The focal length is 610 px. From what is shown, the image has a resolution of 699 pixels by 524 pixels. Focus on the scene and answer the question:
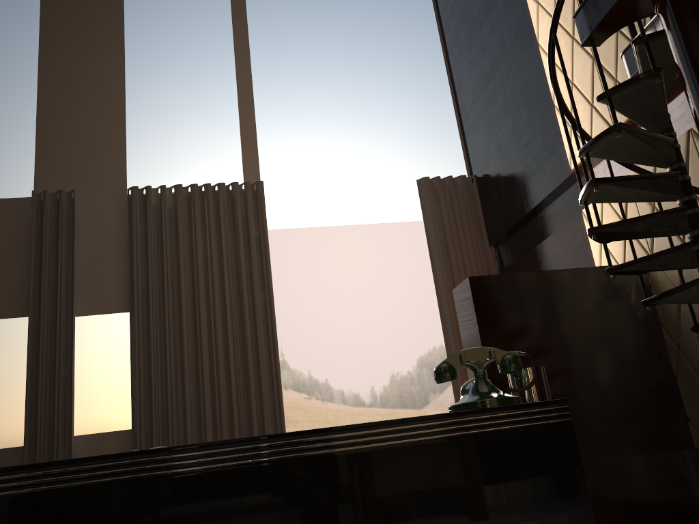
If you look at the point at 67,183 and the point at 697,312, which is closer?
the point at 697,312

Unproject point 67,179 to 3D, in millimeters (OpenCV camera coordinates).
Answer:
(-2773, -810, 5962)

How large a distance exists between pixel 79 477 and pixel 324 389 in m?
5.43

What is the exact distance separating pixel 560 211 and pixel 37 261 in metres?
4.72

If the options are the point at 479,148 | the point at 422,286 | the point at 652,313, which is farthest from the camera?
the point at 422,286

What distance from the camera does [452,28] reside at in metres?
6.93

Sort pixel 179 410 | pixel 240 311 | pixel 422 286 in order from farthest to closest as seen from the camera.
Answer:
1. pixel 422 286
2. pixel 240 311
3. pixel 179 410

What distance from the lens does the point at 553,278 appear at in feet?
12.5

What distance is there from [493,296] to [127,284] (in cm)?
360

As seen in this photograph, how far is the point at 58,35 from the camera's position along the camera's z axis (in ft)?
21.2

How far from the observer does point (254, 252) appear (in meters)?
5.91

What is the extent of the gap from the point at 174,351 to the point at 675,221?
4.28m

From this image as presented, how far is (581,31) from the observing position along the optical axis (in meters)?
2.70

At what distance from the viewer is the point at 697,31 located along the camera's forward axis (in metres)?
2.19

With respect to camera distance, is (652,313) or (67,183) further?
(67,183)

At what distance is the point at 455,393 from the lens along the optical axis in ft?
19.4

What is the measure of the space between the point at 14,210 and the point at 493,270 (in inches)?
188

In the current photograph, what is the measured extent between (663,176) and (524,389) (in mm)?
2042

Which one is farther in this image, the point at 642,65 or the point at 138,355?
the point at 138,355

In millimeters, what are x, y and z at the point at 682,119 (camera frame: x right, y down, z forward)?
(2023, -867, 3672)

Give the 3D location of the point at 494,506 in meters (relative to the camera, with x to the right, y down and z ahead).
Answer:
(0.26, 0.44, 1.09)

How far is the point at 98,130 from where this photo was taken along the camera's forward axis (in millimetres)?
6181

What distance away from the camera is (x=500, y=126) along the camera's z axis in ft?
19.4
